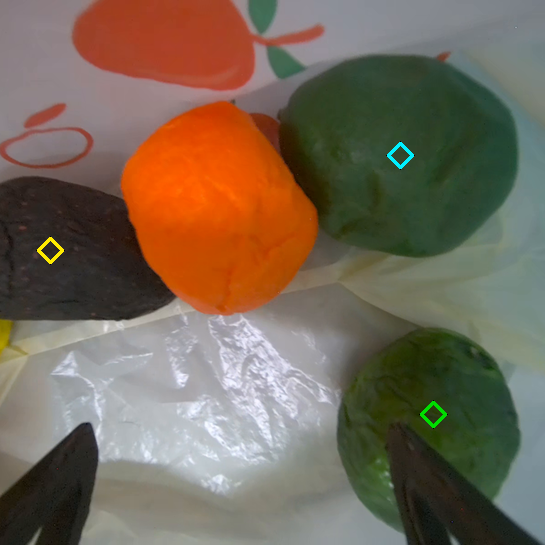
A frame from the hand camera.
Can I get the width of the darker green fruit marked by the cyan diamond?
approx. 2.7in
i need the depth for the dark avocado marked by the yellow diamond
approx. 4.4in
